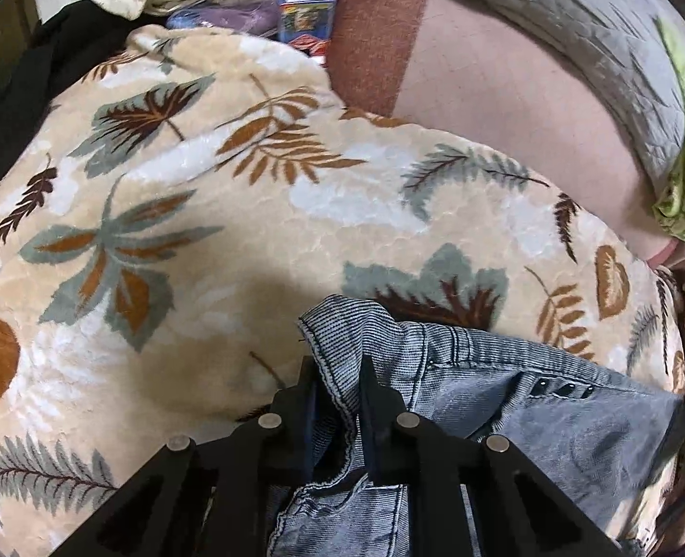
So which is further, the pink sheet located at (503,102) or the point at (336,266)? The pink sheet located at (503,102).
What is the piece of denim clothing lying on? It is lying on a cream blanket printed with leaves.
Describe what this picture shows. A black two-fingered gripper holds the edge of a faded grey-blue denim garment over a cream leaf-print blanket, with pink and grey bedding behind it.
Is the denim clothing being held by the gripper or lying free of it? Part of its edge is held up between the gripper's two black fingers.
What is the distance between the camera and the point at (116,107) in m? Approx. 0.210 m.
